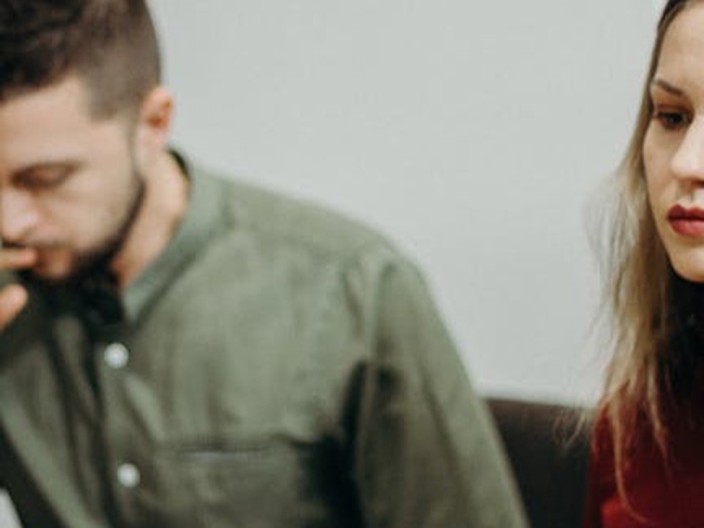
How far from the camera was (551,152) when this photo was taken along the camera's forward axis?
2041 mm

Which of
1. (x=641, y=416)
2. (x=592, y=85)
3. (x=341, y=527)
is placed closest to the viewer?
(x=641, y=416)

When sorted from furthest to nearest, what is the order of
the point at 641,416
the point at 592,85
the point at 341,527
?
the point at 592,85 > the point at 341,527 > the point at 641,416

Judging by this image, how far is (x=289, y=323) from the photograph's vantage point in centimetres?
169

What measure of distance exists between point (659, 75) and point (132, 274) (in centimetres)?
65

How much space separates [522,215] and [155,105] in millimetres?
604

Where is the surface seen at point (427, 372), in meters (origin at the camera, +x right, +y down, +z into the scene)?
(0.07, 0.11, 1.63)

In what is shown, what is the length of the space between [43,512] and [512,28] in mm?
850

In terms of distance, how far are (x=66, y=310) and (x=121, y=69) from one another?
0.85 ft

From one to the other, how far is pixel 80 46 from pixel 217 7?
0.75 m

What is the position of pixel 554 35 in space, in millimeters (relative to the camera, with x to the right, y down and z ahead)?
(250, -282, 2026)

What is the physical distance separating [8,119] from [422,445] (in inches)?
20.1

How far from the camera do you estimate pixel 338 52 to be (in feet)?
7.25

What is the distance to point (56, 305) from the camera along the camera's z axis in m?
1.70

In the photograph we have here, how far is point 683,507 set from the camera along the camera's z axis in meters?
1.32

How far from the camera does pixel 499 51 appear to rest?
81.7 inches

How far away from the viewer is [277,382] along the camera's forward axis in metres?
1.67

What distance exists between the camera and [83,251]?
1.63m

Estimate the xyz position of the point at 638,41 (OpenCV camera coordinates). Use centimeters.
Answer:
(34, -27, 197)

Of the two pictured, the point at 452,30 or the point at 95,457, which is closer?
the point at 95,457

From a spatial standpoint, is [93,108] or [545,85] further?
[545,85]

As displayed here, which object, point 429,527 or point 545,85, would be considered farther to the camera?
point 545,85

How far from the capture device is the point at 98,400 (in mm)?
1680
